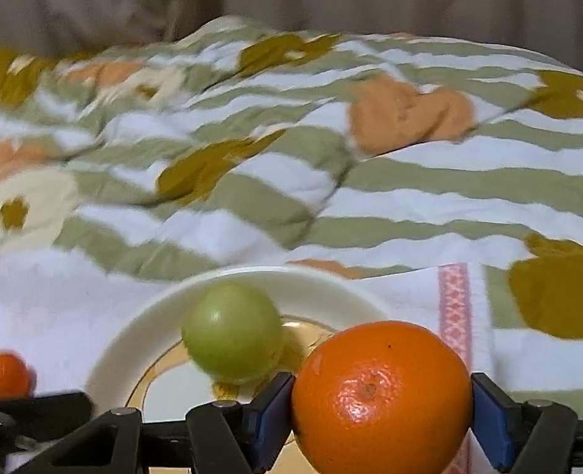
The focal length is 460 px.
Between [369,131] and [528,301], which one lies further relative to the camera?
[369,131]

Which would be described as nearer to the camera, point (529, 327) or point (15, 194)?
point (529, 327)

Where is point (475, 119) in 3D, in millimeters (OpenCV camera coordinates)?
(308, -207, 734)

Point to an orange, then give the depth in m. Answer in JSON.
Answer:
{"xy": [382, 408], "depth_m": 0.105}

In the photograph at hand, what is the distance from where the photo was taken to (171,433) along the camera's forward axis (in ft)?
0.302

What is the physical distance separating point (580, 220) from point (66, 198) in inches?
32.23

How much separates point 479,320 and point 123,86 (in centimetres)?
97.5

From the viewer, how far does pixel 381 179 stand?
0.688 m

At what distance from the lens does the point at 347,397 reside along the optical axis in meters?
0.109

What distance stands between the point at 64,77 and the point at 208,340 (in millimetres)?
1040

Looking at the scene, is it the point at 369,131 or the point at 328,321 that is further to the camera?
the point at 369,131

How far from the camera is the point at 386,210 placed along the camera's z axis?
25.04 inches

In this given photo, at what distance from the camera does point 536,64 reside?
885 millimetres

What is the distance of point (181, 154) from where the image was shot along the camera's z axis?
780mm

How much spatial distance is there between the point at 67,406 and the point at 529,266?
429 mm

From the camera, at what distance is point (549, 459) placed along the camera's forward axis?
0.063 metres

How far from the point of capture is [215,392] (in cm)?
25.4

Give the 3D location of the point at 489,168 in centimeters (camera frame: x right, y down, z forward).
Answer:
(29.6, -10.9, 65.2)
